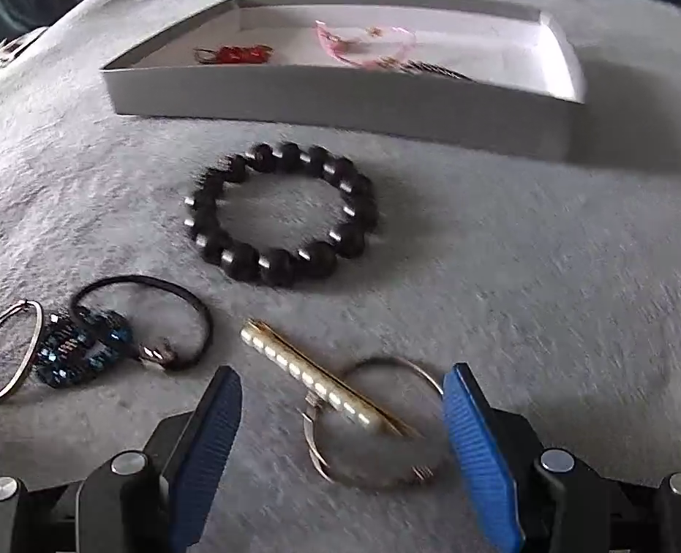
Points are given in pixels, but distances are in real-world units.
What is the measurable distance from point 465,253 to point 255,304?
82mm

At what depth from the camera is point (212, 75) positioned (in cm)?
22.7

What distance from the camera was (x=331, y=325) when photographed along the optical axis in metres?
0.155

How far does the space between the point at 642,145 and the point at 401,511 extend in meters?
0.242

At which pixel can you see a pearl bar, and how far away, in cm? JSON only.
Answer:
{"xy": [319, 376], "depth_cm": 13.8}

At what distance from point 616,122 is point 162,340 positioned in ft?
0.918

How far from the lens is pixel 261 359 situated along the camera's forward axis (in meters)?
0.147

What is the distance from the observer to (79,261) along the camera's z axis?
0.186 metres

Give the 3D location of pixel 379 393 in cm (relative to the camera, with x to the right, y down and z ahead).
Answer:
(1.2, 3.6, 13.6)

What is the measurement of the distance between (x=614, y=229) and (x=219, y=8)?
374 mm

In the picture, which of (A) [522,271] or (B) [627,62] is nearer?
(A) [522,271]

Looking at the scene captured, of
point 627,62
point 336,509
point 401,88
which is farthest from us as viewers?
point 627,62

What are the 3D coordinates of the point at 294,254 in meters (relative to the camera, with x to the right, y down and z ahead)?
(-0.018, -0.008, 0.172)

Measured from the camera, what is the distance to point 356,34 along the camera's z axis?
344 millimetres

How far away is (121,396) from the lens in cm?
13.9

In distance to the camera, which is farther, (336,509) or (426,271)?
(426,271)

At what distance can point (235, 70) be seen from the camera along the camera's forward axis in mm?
221

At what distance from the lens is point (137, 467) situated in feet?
0.237
